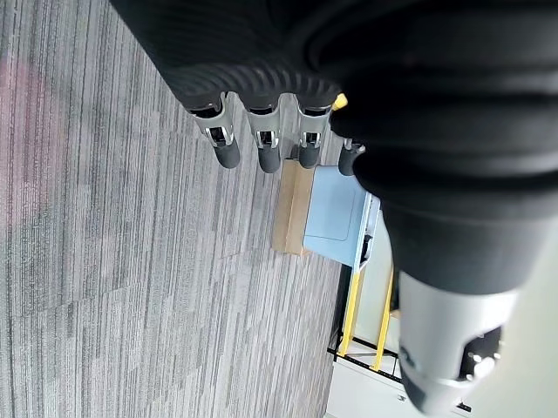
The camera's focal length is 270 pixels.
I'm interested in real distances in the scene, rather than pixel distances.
The spot at column 139, row 159 to the spot at column 308, row 112, how far?

0.566 metres.

Depth estimate for the spot at column 308, row 112, please.

0.135 metres.

How far away does the spot at column 208, row 303 sit from the point where this was shot?

0.904 metres.

Could you check which is nearer to the camera, the spot at column 272, row 324 or the spot at column 139, row 159?

The spot at column 139, row 159.

